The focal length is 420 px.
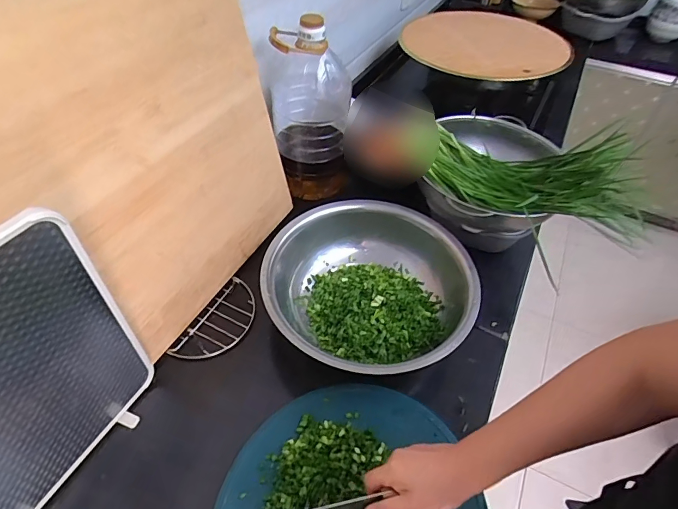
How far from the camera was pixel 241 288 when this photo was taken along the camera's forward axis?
76.5 centimetres

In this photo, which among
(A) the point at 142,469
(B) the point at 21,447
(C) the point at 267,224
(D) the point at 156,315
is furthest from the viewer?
(C) the point at 267,224

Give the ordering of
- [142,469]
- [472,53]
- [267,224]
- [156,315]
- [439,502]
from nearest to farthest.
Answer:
[439,502], [142,469], [156,315], [267,224], [472,53]

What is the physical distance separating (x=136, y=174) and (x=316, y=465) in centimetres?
44.8

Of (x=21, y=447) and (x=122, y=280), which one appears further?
(x=122, y=280)

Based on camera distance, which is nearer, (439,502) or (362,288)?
(439,502)

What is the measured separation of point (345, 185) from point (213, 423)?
1.927ft

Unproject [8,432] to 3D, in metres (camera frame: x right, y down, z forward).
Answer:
(-0.349, 0.187, 0.444)

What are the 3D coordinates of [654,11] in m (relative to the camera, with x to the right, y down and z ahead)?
(1.185, -0.914, 1.565)

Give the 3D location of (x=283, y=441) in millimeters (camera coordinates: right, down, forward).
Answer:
(-79, 261, 592)

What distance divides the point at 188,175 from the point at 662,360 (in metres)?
0.614

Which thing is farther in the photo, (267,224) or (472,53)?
(472,53)

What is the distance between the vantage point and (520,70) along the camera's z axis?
1.001m

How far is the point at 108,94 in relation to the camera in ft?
1.629

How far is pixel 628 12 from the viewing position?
5.052ft

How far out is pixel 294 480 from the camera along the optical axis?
535 mm

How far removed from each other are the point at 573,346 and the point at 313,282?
4.282ft

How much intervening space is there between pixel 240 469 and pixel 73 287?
0.316 meters

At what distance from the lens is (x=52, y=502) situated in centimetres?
53.7

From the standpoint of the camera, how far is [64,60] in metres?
0.448

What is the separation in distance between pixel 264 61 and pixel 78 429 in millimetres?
699

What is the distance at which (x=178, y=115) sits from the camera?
59.4 cm

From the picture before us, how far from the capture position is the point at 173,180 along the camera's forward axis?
0.613 meters
